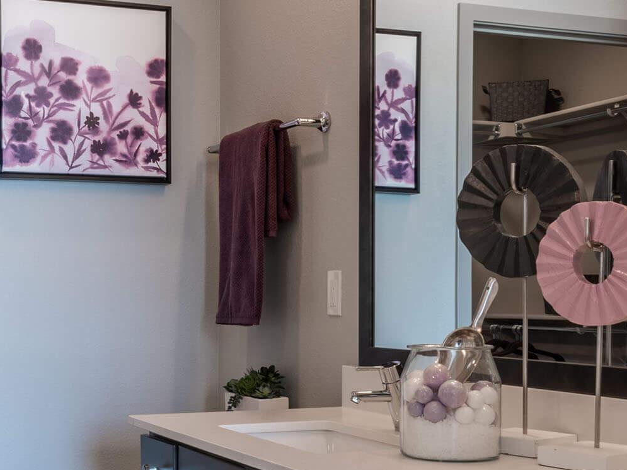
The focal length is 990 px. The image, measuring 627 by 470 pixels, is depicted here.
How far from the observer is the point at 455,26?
2.09 m

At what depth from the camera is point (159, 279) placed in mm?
3062

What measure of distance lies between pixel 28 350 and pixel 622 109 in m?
1.86

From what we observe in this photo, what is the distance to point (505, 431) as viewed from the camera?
1.79 metres

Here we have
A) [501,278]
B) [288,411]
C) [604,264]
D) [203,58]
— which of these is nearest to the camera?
[604,264]

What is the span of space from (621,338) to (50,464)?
1831mm

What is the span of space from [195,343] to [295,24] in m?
1.03

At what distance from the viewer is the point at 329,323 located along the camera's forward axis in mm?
2524

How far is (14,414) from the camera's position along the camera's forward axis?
2813 mm

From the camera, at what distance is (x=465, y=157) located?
203 centimetres

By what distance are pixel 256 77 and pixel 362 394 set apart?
1.29m

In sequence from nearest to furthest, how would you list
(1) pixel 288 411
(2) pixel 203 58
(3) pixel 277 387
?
(1) pixel 288 411, (3) pixel 277 387, (2) pixel 203 58

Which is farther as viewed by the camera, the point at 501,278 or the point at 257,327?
the point at 257,327

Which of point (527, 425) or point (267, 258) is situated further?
point (267, 258)

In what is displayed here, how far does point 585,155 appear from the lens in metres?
1.72

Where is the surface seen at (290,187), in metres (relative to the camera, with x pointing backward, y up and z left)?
(-2.68, 0.12, 0.06)

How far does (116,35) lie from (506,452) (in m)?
1.87

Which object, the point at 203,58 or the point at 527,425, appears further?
the point at 203,58

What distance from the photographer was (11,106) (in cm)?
282

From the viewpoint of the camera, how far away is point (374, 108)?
2.33 metres

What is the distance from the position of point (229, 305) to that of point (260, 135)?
0.47 meters

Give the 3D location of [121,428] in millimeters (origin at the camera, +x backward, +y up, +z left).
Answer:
(-2996, -600, 596)

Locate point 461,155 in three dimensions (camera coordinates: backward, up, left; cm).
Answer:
(-205, 15, -29)
